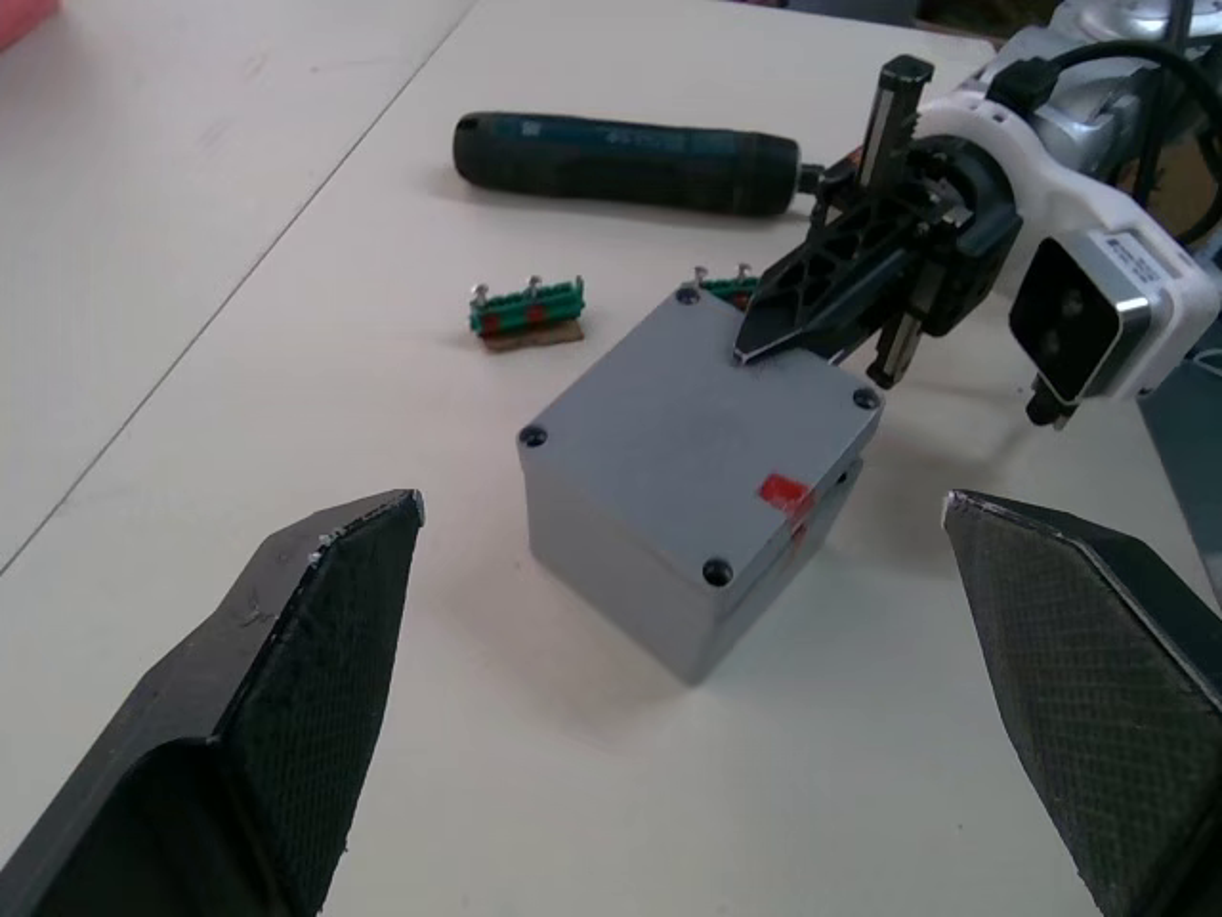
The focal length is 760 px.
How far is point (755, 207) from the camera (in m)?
0.381
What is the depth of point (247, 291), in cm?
32.9
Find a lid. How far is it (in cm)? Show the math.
Location: (697, 436)
Endpoints: (602, 359), (808, 508)
Apparent size = √((808 − 602)² + (508 − 359)²) = 254 px
Physical size ≈ 7.2 cm
Distance = focal length × physical size / apparent size = 760 × 7.2 / 254 = 21.5 cm
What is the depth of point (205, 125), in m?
0.420
